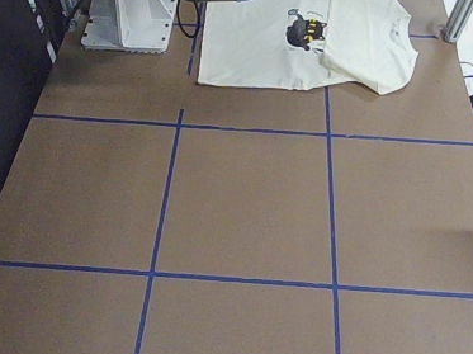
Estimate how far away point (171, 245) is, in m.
1.06
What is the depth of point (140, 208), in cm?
111.1
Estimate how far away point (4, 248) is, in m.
1.05
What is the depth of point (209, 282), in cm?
100.9
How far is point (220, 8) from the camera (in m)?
1.52
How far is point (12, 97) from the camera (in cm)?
124.3
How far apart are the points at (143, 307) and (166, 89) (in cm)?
60.5
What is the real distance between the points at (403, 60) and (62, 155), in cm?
99.6
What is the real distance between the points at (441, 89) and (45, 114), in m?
1.10
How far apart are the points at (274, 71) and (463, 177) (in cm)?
57.6
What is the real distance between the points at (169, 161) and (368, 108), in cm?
56.1
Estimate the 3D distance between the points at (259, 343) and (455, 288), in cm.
43.8
